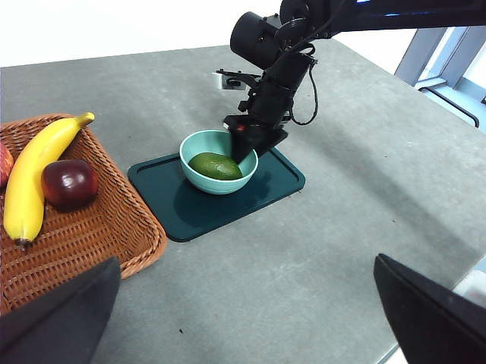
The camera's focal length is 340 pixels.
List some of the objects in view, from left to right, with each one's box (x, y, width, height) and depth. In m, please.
1. brown wicker basket: [0, 114, 167, 201]; 0.439 m
2. red fruit: [0, 141, 14, 47]; 0.434 m
3. yellow banana: [3, 112, 91, 134]; 0.399 m
4. dark red apple: [42, 159, 56, 53]; 0.420 m
5. dark green tray: [128, 148, 177, 94]; 0.501 m
6. mint green bowl: [179, 130, 79, 65]; 0.553 m
7. green avocado: [188, 152, 55, 28]; 0.515 m

